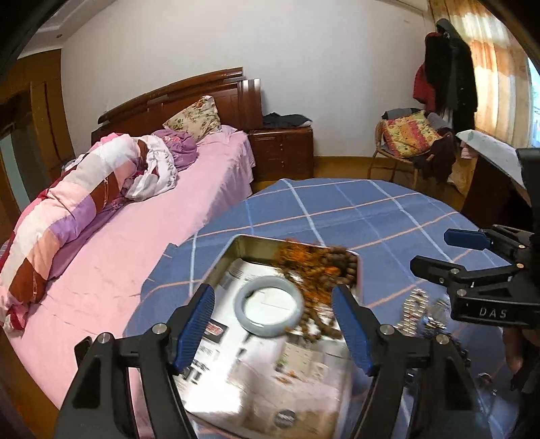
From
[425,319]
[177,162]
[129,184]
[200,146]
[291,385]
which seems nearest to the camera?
[291,385]

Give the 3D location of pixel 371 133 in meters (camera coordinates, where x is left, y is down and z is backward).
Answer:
(-1.070, -1.069, -1.872)

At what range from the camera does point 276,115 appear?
1.750 metres

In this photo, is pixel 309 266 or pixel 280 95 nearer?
pixel 309 266

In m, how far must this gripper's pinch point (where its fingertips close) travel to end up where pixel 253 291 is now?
0.110

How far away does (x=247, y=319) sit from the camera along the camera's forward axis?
19.1 cm

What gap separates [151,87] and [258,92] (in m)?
1.174

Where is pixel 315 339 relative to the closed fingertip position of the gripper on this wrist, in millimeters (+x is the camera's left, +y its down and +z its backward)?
(-42, 67, -49)

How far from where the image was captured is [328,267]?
0.213 meters

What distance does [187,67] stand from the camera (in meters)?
1.409

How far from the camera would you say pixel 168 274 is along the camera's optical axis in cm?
25.6

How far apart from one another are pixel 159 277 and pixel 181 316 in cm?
21.0

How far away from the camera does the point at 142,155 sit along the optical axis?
857 mm

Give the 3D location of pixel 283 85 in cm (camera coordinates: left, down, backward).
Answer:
(-11.0, -139.1, -160.5)

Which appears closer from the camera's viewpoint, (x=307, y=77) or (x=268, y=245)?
(x=268, y=245)

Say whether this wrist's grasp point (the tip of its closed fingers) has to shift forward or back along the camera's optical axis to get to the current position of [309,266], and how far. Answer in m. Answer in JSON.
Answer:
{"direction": "forward", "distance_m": 0.081}

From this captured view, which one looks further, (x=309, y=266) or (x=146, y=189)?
(x=146, y=189)

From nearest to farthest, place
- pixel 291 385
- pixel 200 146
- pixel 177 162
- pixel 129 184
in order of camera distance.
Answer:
pixel 291 385 < pixel 129 184 < pixel 177 162 < pixel 200 146

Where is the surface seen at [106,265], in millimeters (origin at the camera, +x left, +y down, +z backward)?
(506, 100, -481)

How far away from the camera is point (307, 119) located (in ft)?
5.433

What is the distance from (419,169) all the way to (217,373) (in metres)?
1.422

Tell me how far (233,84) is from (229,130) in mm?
459

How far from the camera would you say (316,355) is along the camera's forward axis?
0.167 meters

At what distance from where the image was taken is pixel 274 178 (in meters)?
1.784

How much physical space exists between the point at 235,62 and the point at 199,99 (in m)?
0.512

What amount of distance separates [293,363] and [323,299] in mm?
76

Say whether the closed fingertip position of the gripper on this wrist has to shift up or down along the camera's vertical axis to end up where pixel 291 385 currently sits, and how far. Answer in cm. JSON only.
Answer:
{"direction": "down", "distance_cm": 9.7}
